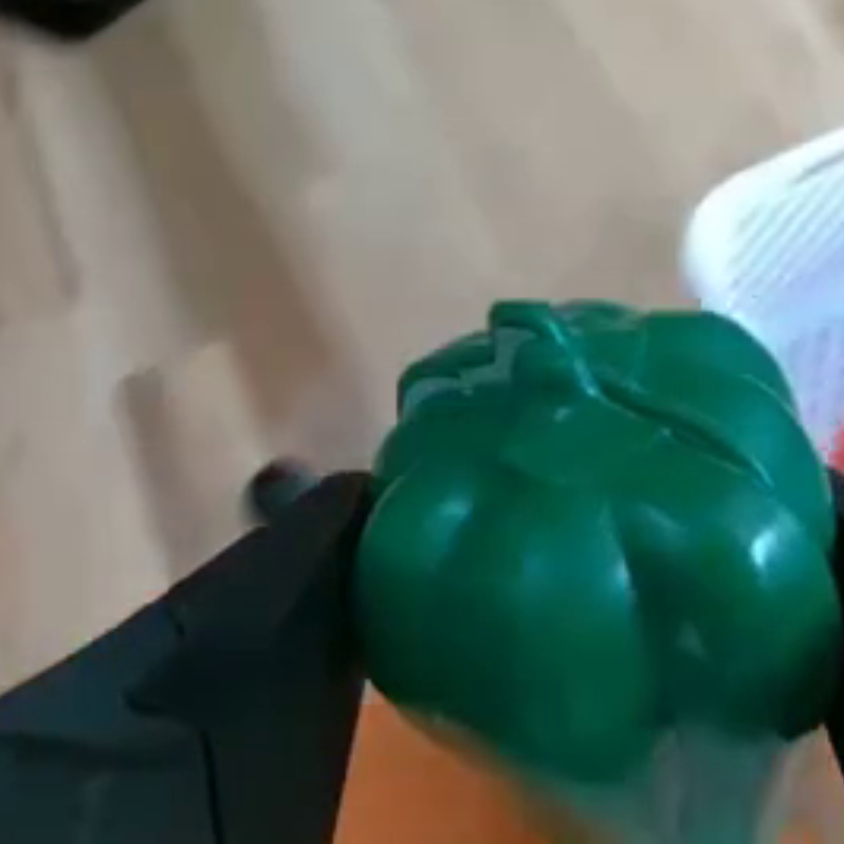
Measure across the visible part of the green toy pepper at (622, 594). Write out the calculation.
Actual span ≈ 4.0 cm
Edge pixels: (353, 594), (839, 594)
Apparent span = 839 - 353 = 486 px
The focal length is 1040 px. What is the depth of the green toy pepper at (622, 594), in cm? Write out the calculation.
Distance = focal length * actual span / apparent span = 1040 * 4.0 / 486 = 8.6 cm
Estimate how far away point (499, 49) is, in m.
0.42
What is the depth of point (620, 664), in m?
0.08
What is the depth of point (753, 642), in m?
0.08
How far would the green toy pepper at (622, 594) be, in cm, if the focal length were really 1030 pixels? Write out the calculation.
Distance = focal length * actual span / apparent span = 1030 * 4.0 / 486 = 8.5 cm
